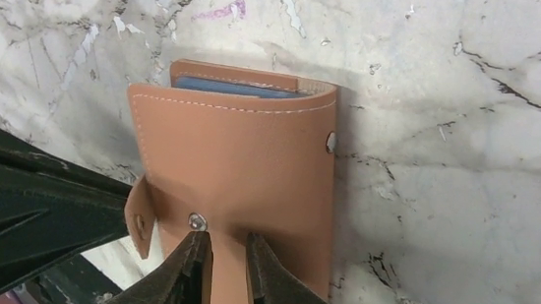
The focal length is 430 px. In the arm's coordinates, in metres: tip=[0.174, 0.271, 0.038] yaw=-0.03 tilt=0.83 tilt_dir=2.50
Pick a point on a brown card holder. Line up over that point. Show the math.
Brown card holder: at (235, 150)
Where the gripper would land: (234, 237)
Gap right in the image ~ 0.003 m
Gap up in the image ~ 0.034 m
Image right, in the arm's axes = (cos(yaw), sin(yaw)) = (cos(-0.03), sin(-0.03)) = (1.000, -0.030)
Image up, in the arm's axes = (-sin(yaw), cos(yaw)) = (0.030, 1.000)
Move = gap right * image right + gap up * image up = 0.003 * (1.000, -0.030) + 0.034 * (0.030, 1.000) = (0.004, 0.034) m
Target = tip + move = (0.174, 0.271) + (0.004, 0.034) = (0.178, 0.305) m
Distance to move = sqrt(0.004**2 + 0.034**2) = 0.034 m
Already lined up (within 0.02 m)? 0.034 >= 0.02, so no
